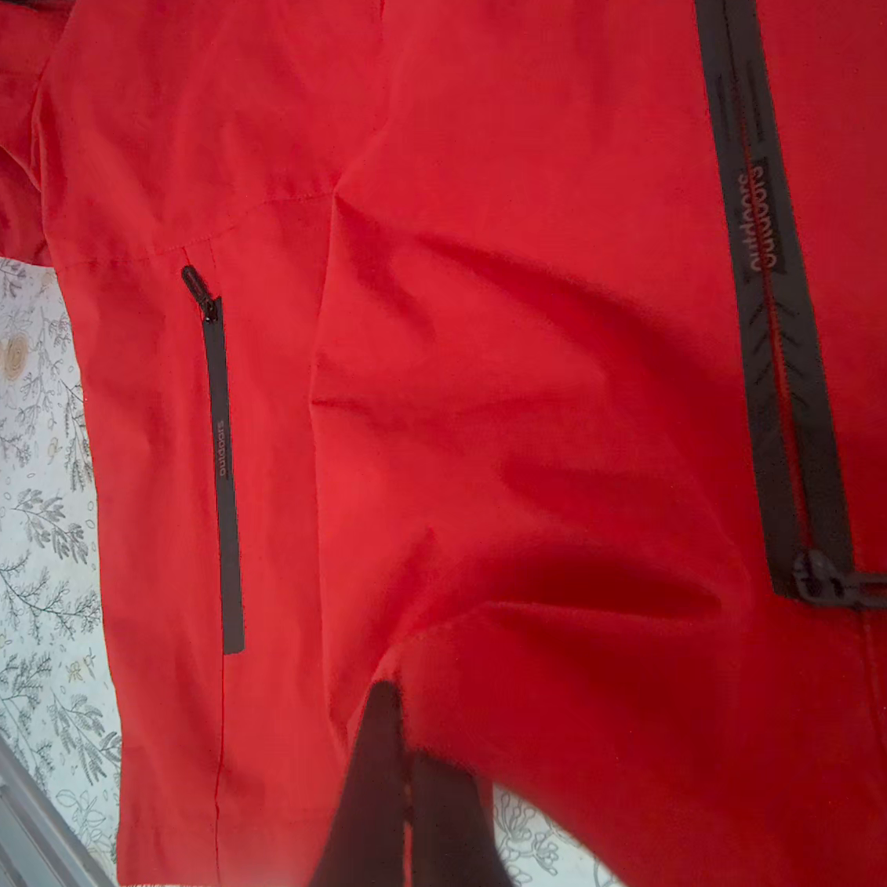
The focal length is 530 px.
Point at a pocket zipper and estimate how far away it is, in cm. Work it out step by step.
Position in the image: (234, 629)
Endpoints: (200, 277), (242, 651)
Span in pixels = √((242 - 200)² + (651 - 277)²) = 376 px
Real span ≈ 16.0 cm
Depth = focal length × real span / span in pixels = 530 × 16.0 / 376 = 22.6 cm
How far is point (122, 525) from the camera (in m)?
0.261
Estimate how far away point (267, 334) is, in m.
0.232
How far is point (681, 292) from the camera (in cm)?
14.5
